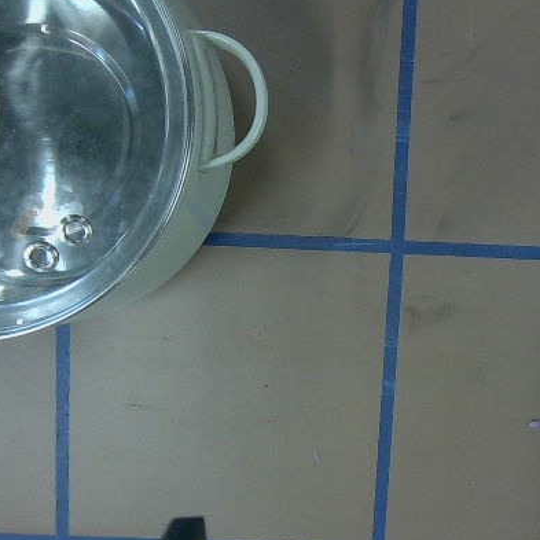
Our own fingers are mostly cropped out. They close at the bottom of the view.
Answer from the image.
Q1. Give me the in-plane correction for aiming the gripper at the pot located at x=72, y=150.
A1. 167mm to the left; 119mm up.

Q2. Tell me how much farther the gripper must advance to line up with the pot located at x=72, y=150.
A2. 206mm.

